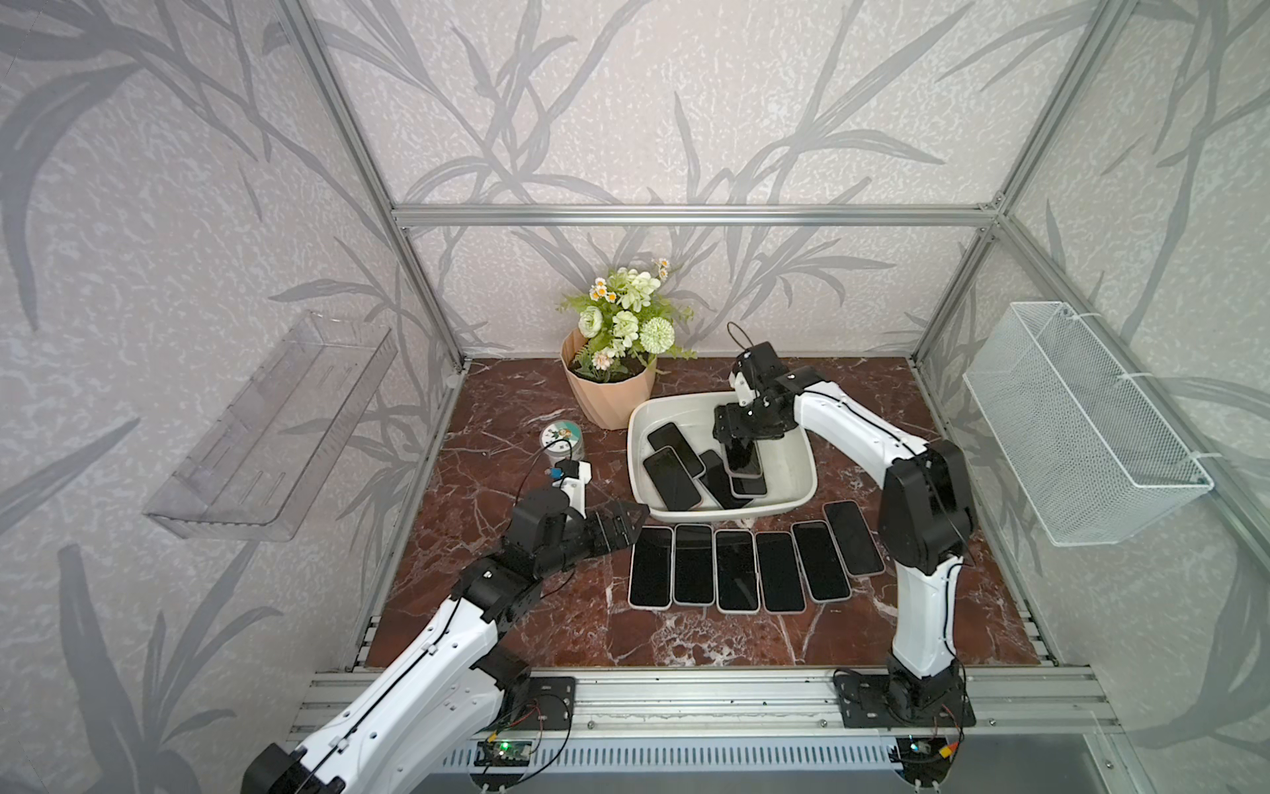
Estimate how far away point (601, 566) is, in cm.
89.2
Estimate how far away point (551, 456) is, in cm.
96.9
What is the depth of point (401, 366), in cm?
103.6
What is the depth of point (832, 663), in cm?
78.8
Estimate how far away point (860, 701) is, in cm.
74.3
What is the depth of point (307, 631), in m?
0.766
